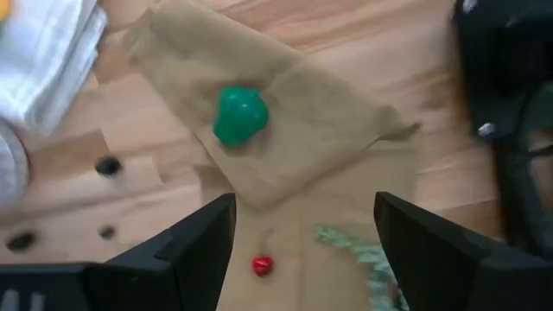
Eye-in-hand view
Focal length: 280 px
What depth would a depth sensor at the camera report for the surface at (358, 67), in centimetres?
26.7 centimeters

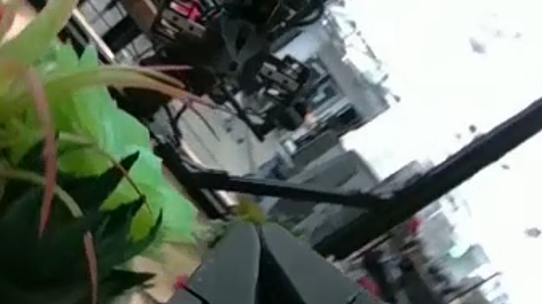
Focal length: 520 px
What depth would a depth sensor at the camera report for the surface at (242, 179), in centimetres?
79.2 centimeters

